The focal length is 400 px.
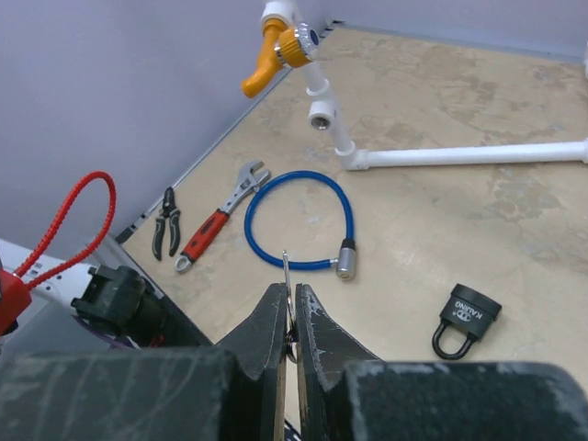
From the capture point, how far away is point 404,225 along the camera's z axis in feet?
1.930

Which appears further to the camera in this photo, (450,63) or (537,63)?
(450,63)

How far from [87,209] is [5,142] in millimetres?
187

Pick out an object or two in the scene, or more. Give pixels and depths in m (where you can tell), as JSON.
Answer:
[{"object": "small silver key", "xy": [287, 272]}, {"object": "red cable shackle", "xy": [75, 219]}, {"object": "wrench", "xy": [219, 219], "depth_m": 0.717}]

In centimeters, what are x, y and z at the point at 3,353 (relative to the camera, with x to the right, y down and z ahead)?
(-55.0, 25.1, 74.7)

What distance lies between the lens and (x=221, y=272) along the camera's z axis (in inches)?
26.21

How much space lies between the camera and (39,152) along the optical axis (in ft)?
2.287

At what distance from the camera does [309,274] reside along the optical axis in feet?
1.977

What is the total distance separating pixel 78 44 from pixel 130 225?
0.361 meters

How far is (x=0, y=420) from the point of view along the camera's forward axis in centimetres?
3.0

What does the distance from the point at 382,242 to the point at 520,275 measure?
18.3 centimetres

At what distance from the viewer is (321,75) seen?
0.541 metres

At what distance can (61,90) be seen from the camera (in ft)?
2.243

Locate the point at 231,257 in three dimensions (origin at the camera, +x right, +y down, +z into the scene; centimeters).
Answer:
(-10.6, 6.3, 67.6)

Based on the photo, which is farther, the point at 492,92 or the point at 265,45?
the point at 492,92

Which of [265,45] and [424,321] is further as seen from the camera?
[424,321]

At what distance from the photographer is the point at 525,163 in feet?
1.871

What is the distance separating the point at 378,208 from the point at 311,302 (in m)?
0.523
